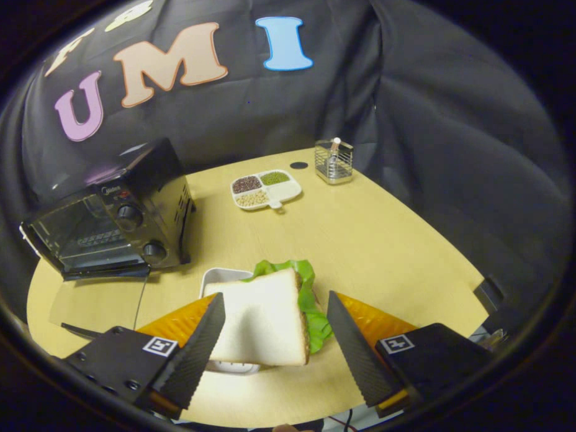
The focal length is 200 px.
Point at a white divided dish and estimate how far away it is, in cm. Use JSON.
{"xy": [282, 192], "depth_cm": 44.4}
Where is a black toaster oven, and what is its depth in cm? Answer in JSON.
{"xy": [108, 232], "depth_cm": 33.2}
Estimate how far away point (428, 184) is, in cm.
60.9
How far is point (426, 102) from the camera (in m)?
0.449
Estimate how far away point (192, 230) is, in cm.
38.4
